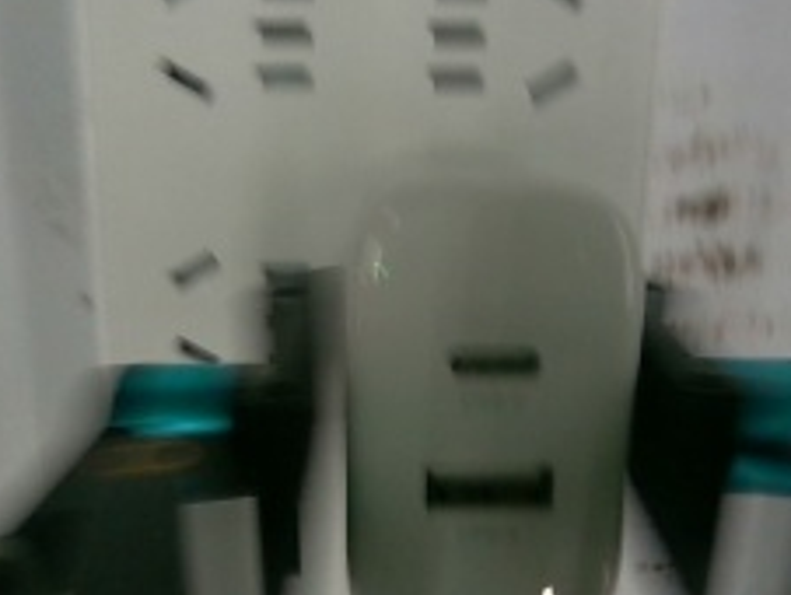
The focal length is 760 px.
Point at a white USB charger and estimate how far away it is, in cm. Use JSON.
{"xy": [491, 414], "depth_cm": 8.7}
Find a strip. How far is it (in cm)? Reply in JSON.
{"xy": [187, 78], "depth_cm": 11.0}
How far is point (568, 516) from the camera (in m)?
0.089
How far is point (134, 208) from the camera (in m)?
0.114
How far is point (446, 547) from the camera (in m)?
0.090
